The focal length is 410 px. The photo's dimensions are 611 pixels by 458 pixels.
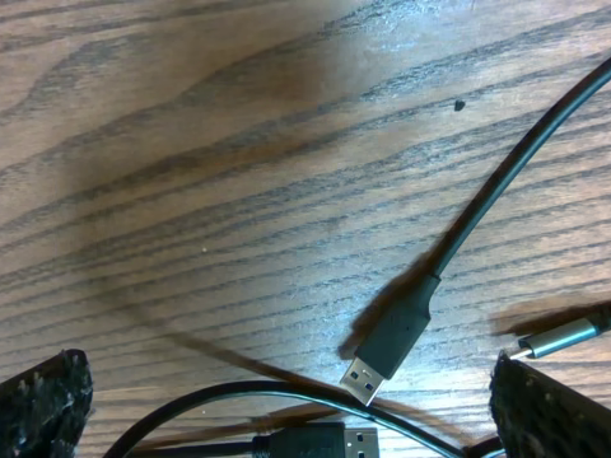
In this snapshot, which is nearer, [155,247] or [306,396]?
[155,247]

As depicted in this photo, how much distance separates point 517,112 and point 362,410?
0.115m

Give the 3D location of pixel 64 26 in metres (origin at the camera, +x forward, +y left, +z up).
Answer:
(0.108, 0.065, 0.054)

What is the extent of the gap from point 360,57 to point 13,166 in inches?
4.25

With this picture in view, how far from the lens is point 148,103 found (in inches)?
4.56

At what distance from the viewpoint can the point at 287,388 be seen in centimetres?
15.3

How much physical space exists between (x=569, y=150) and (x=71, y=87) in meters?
0.143

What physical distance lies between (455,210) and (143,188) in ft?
0.313

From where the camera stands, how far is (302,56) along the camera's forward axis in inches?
4.36

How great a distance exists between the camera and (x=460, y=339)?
0.145 metres

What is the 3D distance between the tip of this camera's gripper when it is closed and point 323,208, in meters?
0.052

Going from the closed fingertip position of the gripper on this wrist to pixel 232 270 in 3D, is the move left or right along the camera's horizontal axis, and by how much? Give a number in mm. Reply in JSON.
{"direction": "left", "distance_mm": 21}

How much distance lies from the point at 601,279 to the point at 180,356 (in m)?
0.146

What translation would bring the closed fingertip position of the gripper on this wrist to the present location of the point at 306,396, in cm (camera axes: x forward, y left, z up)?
(5.9, -0.3, -2.8)

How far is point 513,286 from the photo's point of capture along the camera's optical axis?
0.137 meters

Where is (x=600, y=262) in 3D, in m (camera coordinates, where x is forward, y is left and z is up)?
(0.133, -0.094, -0.011)

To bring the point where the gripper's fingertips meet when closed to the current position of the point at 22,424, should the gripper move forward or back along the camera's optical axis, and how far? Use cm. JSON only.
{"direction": "back", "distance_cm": 2.4}

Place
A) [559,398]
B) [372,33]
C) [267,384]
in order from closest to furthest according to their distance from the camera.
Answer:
[559,398], [372,33], [267,384]

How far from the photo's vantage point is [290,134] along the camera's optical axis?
0.389 ft

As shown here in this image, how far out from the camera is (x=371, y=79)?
11.3cm

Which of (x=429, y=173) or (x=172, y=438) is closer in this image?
(x=429, y=173)

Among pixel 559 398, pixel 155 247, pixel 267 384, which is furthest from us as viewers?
pixel 267 384

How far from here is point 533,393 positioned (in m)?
0.080

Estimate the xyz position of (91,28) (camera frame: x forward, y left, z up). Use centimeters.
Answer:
(10.9, 5.7, 5.4)

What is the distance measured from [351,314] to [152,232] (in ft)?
0.235

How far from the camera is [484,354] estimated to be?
5.80 inches

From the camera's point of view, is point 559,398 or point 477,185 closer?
point 559,398
